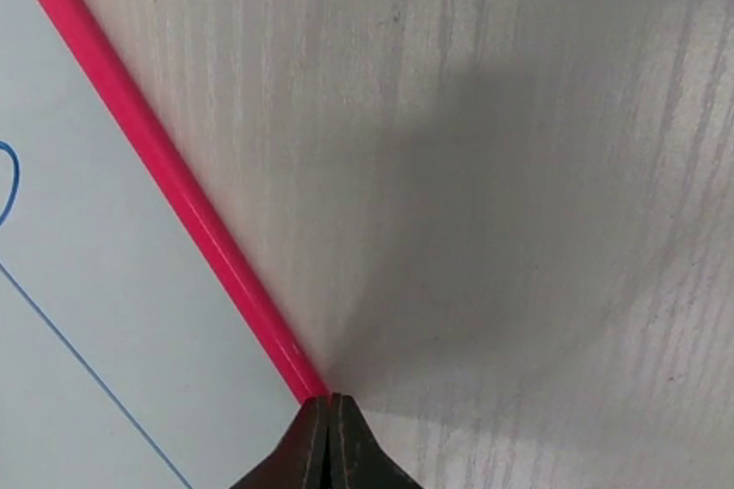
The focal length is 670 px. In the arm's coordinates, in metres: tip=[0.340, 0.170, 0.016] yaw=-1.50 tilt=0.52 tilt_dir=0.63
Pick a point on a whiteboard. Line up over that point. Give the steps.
Whiteboard: at (87, 382)
Where the gripper would land: (335, 401)
Error right in the picture ≈ -0.069 m
Error up in the picture ≈ -0.006 m (measured parallel to the ground, though from here the point appears above the landing spot)
Picture right, in the arm's axes = (cos(yaw), sin(yaw)) = (cos(-1.50), sin(-1.50)) = (0.071, -0.997)
Picture up, in the arm's axes = (-sin(yaw), cos(yaw)) = (0.997, 0.071)
Move = error right * picture right + error up * picture up = -0.069 * (0.071, -0.997) + (-0.006) * (0.997, 0.071) = (-0.011, 0.068) m
New position = tip + move = (0.340, 0.170) + (-0.011, 0.068) = (0.329, 0.238) m
Length of the move = sqrt((-0.011)^2 + 0.068^2) = 0.069 m
Lined up to begin with (within 0.02 m)? 0.069 >= 0.02, so no
